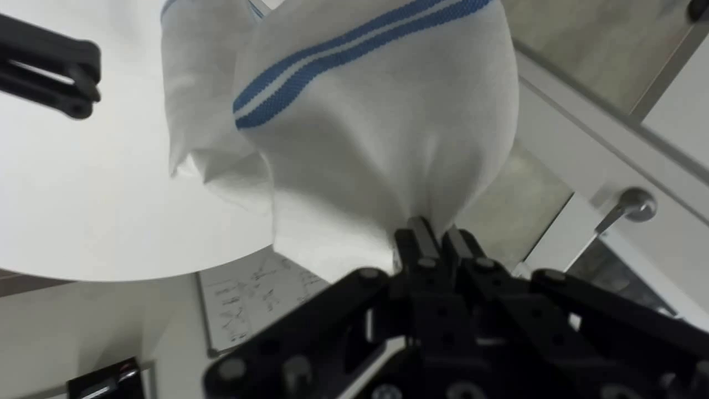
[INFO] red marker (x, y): No red marker visible.
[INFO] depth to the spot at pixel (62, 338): 141.7 cm.
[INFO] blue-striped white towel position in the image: (381, 133)
